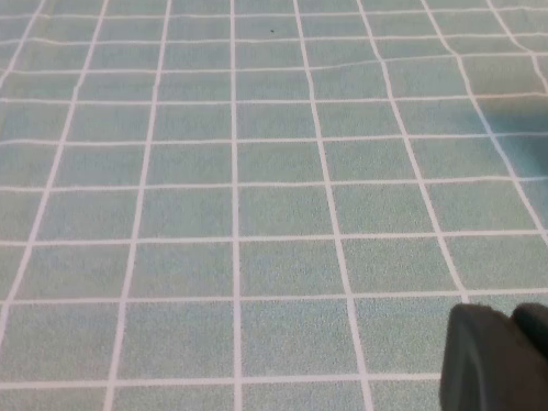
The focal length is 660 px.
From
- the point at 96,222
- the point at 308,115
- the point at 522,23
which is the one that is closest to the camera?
the point at 96,222

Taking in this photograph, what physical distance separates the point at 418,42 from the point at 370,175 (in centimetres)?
14.5

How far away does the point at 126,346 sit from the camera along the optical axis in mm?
267

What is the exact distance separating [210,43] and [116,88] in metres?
0.078

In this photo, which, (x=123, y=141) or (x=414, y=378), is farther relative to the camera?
(x=123, y=141)

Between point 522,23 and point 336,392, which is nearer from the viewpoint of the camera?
point 336,392

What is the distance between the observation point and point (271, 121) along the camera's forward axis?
0.383 metres

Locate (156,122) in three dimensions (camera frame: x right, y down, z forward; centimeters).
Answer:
(-6.8, -4.8, 38.4)

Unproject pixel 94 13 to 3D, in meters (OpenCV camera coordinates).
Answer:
(-0.131, -0.141, 0.486)

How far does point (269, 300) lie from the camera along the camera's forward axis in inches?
11.20

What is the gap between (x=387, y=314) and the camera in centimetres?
27.9

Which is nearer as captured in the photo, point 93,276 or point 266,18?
point 93,276

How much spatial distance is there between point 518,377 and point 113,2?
47.3cm

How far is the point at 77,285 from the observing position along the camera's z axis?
0.291 metres

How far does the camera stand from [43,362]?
262 mm

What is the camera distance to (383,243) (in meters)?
0.309

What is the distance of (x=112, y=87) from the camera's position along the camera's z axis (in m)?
0.413

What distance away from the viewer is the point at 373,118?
15.11 inches

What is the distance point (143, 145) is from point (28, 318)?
0.125 m

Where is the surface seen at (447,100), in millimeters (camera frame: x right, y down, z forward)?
(102, -62, 396)

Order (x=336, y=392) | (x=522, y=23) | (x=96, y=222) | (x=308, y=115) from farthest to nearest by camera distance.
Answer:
(x=522, y=23)
(x=308, y=115)
(x=96, y=222)
(x=336, y=392)

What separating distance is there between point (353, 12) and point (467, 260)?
0.246m

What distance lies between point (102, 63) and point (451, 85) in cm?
22.2
